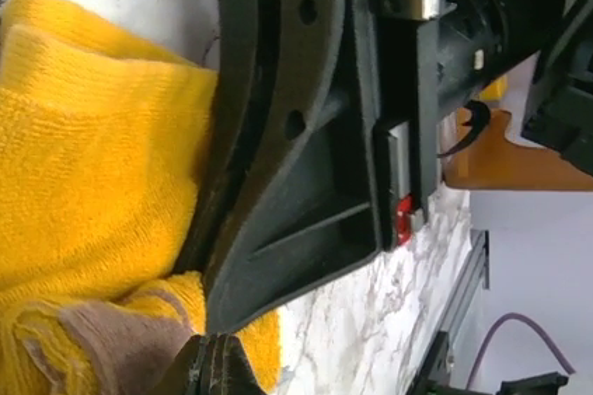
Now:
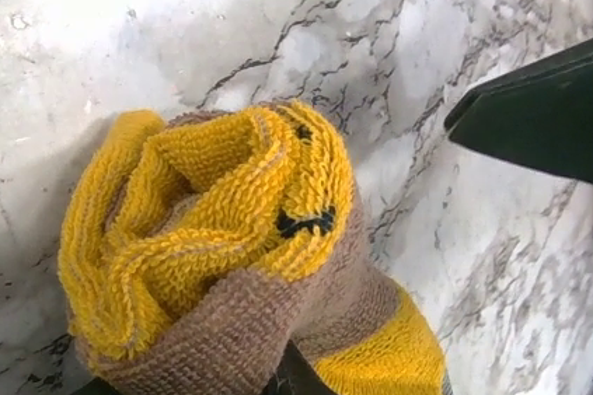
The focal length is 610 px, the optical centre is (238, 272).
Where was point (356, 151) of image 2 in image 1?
hidden
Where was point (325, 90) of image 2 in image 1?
hidden
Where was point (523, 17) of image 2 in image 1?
hidden
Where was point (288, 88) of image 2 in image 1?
hidden
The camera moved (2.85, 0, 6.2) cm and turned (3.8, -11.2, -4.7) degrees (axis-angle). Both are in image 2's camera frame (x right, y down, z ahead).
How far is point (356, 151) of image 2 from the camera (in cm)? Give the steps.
Same point in image 1: hidden, so can't triangulate
Depth by eye ≈ 22.2 cm
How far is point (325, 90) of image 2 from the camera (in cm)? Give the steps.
Same point in image 1: hidden, so can't triangulate
Depth by eye ≈ 20.4 cm
